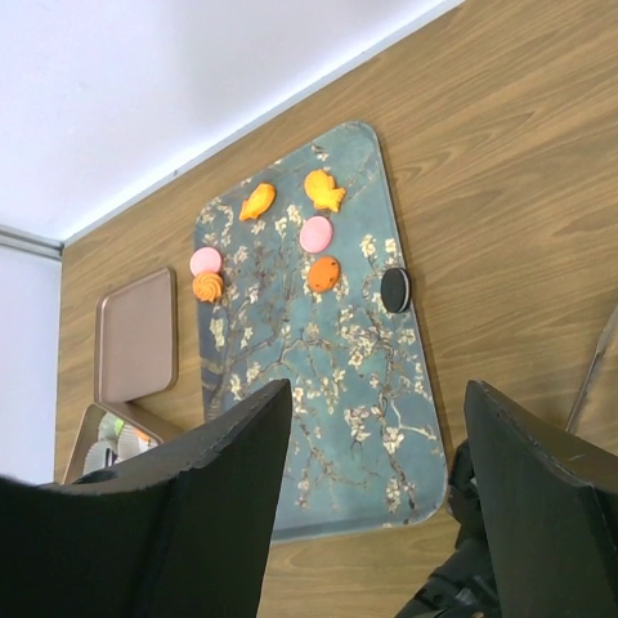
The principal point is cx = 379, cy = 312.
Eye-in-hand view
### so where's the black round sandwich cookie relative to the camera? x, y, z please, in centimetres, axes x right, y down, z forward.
(1.5, -2.0, 50.4)

